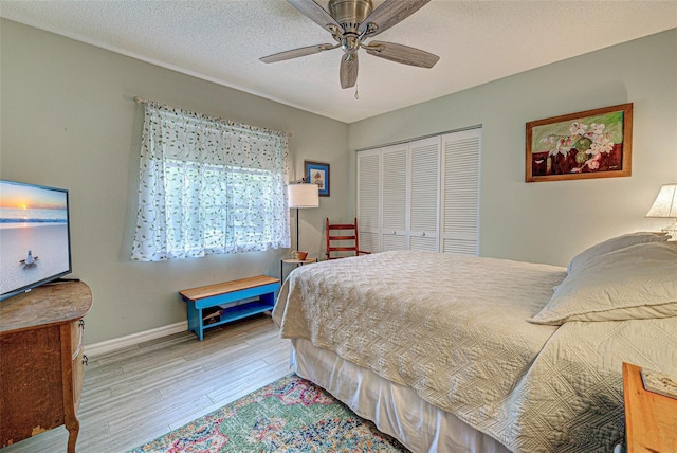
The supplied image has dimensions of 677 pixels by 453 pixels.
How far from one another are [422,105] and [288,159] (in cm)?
182

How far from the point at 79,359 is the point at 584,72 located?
4254mm

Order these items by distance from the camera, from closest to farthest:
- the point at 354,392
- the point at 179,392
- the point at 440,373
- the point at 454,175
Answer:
the point at 440,373, the point at 354,392, the point at 179,392, the point at 454,175

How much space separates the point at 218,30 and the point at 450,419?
9.38 feet

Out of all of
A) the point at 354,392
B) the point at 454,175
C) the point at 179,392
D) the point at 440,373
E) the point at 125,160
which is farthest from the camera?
the point at 454,175

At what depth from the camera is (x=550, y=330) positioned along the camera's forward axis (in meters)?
1.06

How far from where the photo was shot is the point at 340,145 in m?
4.50

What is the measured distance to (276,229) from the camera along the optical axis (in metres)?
3.57

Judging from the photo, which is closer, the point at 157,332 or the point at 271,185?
the point at 157,332

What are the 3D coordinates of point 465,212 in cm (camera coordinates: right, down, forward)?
(149, -17, 342)

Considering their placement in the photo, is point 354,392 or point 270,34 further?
point 270,34

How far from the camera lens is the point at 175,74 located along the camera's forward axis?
2832 millimetres

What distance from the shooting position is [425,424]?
135cm

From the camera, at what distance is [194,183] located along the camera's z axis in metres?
2.91

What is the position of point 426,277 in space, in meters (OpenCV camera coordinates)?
(0.55, 0.32, 1.84)

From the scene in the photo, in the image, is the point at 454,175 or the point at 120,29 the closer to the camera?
the point at 120,29

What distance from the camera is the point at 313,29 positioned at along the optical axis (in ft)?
7.18

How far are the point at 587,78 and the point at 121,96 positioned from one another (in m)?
4.03

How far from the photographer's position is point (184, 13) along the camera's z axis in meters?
2.02

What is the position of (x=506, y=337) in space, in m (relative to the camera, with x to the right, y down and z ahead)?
(0.62, 0.41, 1.09)

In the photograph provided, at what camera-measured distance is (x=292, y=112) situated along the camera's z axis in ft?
12.5

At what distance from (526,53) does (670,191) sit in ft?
4.95

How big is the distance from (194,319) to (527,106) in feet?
12.7
